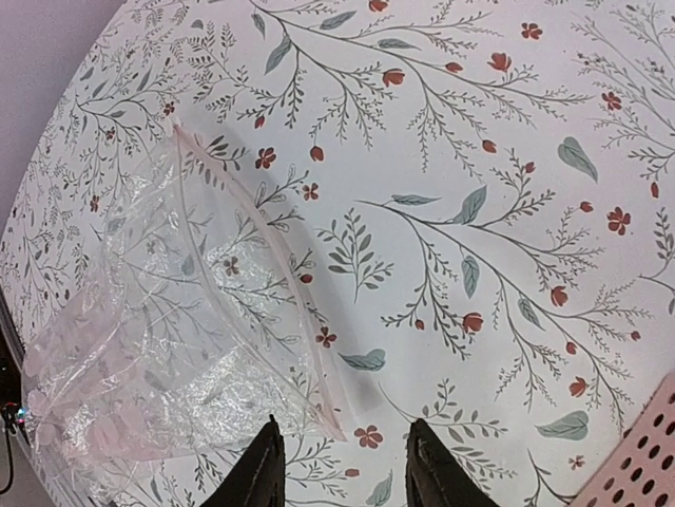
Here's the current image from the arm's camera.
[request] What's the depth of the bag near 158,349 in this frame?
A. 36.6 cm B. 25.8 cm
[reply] B. 25.8 cm
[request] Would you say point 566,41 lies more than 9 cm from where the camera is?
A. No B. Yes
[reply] B. Yes
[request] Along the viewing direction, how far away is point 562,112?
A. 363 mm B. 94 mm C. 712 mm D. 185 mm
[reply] D. 185 mm
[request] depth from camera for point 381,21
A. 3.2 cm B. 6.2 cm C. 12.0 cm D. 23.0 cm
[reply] D. 23.0 cm
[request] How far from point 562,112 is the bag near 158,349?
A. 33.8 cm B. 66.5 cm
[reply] A. 33.8 cm
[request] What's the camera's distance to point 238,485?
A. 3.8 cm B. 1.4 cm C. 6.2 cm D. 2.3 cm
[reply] C. 6.2 cm
